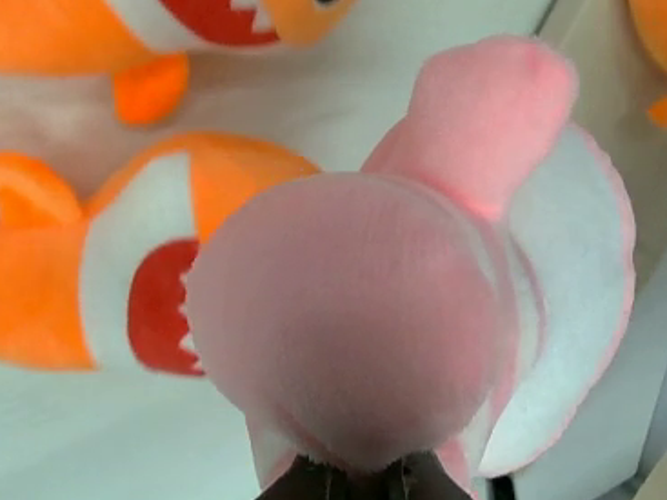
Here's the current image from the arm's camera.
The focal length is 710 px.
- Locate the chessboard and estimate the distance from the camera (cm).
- I don't see any chessboard in this image.
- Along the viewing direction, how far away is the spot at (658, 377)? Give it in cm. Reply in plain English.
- Close to 75.1 cm.
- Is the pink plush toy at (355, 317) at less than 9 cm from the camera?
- No
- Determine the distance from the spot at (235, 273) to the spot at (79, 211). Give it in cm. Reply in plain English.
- They're about 20.5 cm apart.
